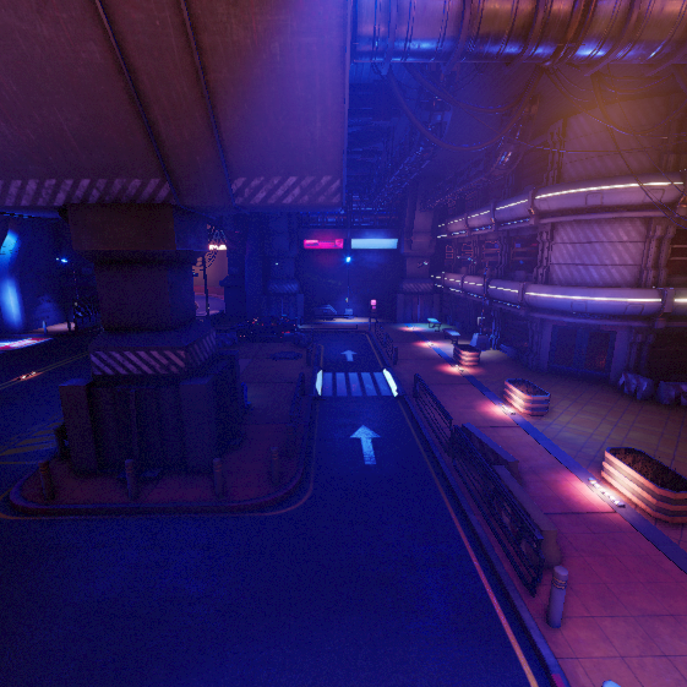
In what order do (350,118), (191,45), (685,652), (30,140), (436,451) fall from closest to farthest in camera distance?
(685,652) < (191,45) < (30,140) < (436,451) < (350,118)

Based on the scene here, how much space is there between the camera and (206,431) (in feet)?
36.0

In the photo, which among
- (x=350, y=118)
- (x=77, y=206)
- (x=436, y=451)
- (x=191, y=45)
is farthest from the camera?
(x=350, y=118)

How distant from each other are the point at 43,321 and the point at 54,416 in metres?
21.6

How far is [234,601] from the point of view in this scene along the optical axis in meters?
7.19

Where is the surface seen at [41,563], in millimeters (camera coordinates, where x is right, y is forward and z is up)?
(-6377, 8064, -4659)

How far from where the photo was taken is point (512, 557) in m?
7.95

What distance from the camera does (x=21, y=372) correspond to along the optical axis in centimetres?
2188

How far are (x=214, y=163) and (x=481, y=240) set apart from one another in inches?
969

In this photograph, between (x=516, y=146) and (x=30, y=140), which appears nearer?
(x=30, y=140)

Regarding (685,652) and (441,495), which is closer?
(685,652)

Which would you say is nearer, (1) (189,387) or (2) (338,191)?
(2) (338,191)

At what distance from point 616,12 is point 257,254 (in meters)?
31.2

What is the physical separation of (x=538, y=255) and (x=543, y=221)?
1993 millimetres

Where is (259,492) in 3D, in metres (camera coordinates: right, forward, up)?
(-2.25, 10.28, -3.98)

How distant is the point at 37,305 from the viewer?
34.8 metres

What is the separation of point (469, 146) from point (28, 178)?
11041 mm

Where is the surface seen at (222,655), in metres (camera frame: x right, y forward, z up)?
(-1.96, 6.19, -5.06)

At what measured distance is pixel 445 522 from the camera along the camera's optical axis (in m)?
9.45

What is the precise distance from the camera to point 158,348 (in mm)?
10979

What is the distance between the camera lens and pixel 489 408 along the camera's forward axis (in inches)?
637

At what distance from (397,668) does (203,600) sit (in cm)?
367

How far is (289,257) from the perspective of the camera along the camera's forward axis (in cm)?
3668
